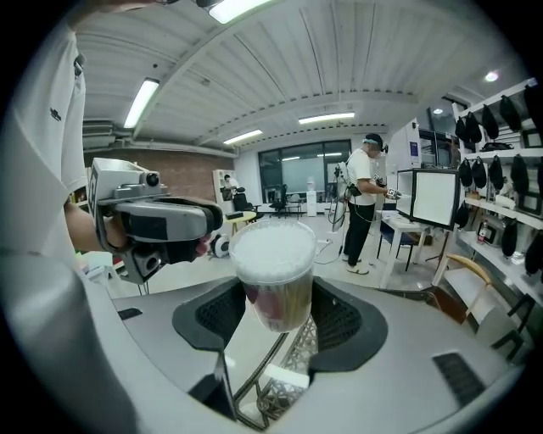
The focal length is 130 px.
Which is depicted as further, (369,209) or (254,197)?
(254,197)

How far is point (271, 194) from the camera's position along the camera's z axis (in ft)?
16.37

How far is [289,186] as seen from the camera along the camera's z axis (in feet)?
15.30

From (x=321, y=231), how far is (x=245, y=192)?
3610mm

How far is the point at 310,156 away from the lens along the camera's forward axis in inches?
162.59

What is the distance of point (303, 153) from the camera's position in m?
4.19

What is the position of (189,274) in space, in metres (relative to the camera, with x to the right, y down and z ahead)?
(-1.311, 0.879, 1.600)

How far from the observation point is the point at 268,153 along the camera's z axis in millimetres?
4629

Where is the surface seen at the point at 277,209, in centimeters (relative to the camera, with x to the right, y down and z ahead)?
(-1.0, -21.4, 468.5)

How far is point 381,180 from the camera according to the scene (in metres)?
1.21

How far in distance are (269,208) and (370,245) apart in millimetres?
3679

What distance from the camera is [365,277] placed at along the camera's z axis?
51.28 inches

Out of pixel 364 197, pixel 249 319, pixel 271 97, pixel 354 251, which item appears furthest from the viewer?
pixel 271 97

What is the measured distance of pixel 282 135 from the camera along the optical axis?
400.4 cm

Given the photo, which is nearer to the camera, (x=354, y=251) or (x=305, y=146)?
(x=354, y=251)

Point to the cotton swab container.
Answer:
(274, 271)

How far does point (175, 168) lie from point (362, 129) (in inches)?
223.23

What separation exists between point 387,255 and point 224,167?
18.006ft
